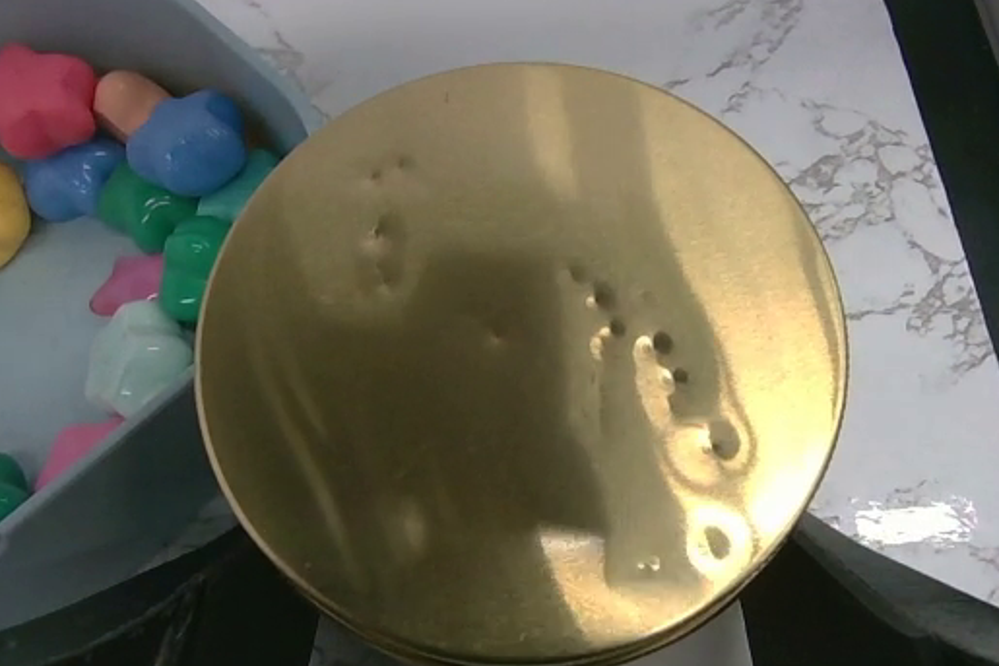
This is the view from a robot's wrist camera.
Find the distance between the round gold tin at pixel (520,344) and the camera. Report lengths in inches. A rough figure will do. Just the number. 4
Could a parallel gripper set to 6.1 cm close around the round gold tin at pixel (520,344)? no
